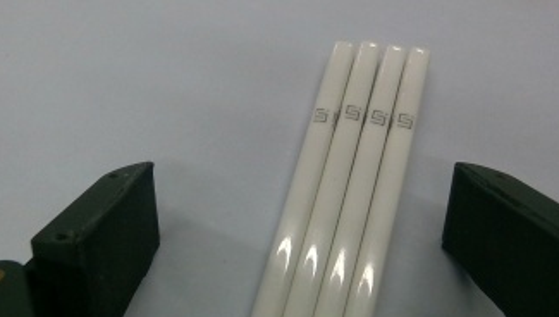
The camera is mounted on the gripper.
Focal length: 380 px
Prompt: Which sits closer to the camera, point (346,40) or point (448,154), in this frame?
Response: point (448,154)

Prompt: I need to know if point (74,161) is closer than 2.3 in to the camera. Write 1 for yes and 0 for no.
Response: 0

Prompt: how far away is point (104,288) from the camera in this shot
Response: around 2.4 in

Prompt: From where this photo was taken, how far away is point (475,200)?
Response: around 3.1 in

Prompt: Say whether point (398,111) is located less than 3 in from the camera that shot this. Write 1 for yes and 0 for no.
Response: 0

Prompt: Work out how far point (169,4) is from the camera's viewpoint.
Response: around 5.7 in

